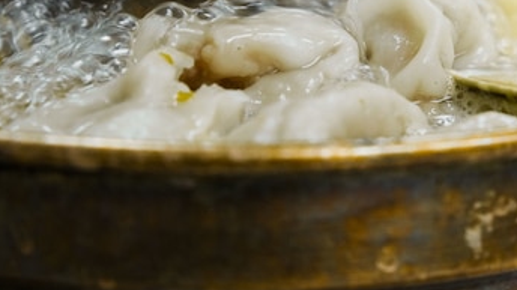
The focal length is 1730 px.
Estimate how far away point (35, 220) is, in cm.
32.9
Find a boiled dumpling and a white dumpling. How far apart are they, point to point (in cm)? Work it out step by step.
Boiled dumpling: at (334, 116), depth ≈ 35.4 cm
White dumpling: at (145, 105), depth ≈ 35.6 cm
Difference across the image ≈ 3.9 cm
Depth difference = 35.6 - 35.4 = 0.2 cm
Distance = √(difference across the image² + depth difference²) = √(3.9² + 0.2²) = 3.9 cm
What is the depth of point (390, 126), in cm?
36.4
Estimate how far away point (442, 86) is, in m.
0.388
